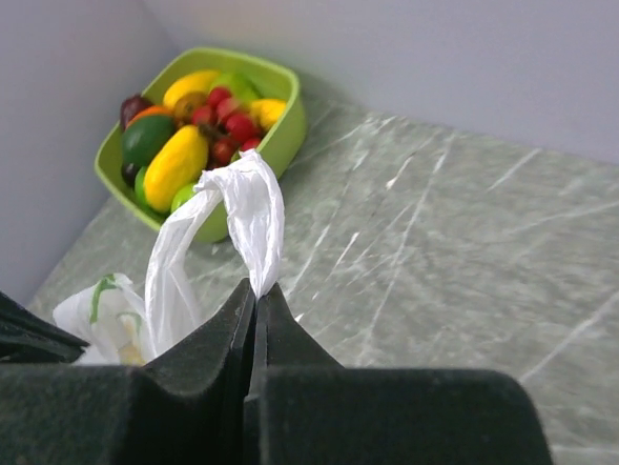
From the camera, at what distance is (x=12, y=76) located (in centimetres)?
67.7

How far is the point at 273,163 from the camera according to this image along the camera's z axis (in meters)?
0.58

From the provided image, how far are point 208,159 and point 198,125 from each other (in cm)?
4.7

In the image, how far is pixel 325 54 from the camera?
0.57 meters

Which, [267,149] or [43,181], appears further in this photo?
[43,181]

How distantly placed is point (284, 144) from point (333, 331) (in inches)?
9.85

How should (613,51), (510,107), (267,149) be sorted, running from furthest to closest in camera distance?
(267,149), (510,107), (613,51)

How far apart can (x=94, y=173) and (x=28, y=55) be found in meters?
0.22

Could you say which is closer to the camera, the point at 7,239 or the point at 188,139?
the point at 188,139

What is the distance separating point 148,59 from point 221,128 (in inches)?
13.11

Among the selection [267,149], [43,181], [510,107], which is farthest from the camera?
[43,181]

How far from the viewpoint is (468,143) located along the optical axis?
1.690ft

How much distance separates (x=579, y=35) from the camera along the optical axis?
13.73 inches

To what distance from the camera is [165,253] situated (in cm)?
16.4

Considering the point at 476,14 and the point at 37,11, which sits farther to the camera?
the point at 37,11

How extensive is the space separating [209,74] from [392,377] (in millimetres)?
775

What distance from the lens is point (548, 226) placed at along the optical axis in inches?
17.01

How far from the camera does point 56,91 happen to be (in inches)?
28.59

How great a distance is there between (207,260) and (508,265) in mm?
372

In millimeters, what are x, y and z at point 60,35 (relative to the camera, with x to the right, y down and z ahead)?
(-403, -319, 705)

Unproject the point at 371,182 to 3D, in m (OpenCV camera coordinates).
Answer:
(0.073, -0.060, 0.552)

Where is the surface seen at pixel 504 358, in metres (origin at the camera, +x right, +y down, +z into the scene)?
(0.164, 0.106, 0.394)

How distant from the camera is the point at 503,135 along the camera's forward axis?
494 mm
